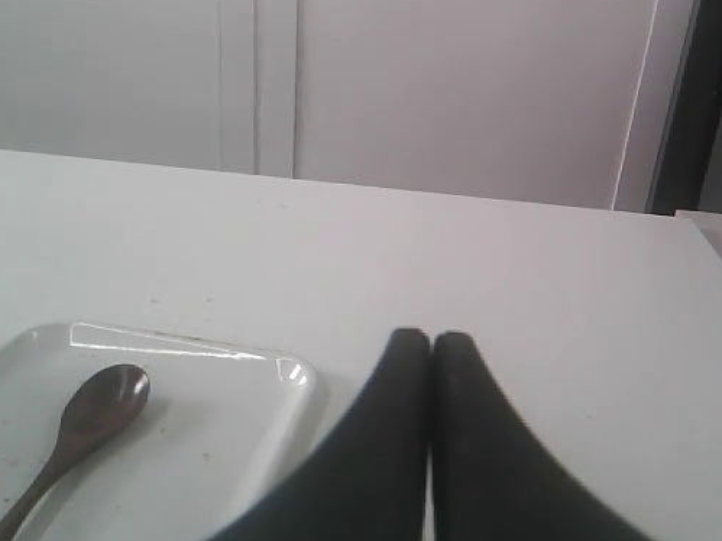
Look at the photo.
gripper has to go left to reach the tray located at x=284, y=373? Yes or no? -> yes
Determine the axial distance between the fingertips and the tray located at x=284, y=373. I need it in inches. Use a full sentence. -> Along where the gripper points, the separation between its tips and the tray located at x=284, y=373 is 11.2 inches.
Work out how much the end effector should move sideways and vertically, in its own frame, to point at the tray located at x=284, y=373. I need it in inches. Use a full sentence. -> To center the tray located at x=284, y=373 on the tool axis, the gripper moves 3.6 inches left and 7.8 inches down.
